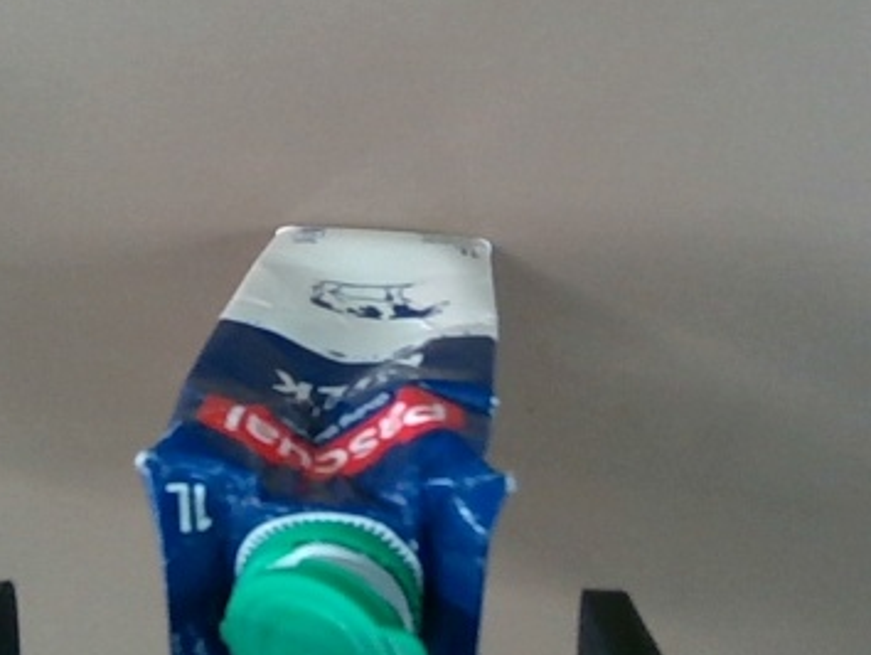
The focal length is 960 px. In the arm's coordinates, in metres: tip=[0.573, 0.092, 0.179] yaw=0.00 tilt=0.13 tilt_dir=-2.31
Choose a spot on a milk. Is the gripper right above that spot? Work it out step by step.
Milk: pixel (328, 486)
Where the gripper would land: (307, 611)
Error right in the image ≈ 0.004 m
Error up in the image ≈ 0.022 m
Image right, in the arm's axes = (cos(yaw), sin(yaw)) = (cos(0.00), sin(0.00)) = (1.000, 0.000)
Image up, in the arm's axes = (-sin(yaw), cos(yaw)) = (0.000, 1.000)
Move = error right · image right + error up · image up = 0.004 · (1.000, 0.000) + 0.022 · (0.000, 1.000) = (0.004, 0.022) m
Target = tip + move = (0.573, 0.092) + (0.004, 0.022) = (0.577, 0.114) m
Distance to move = √(0.004² + 0.022²) = 0.022 m
Lined up (within 0.02 m)? 0.022 ≥ 0.02, so no
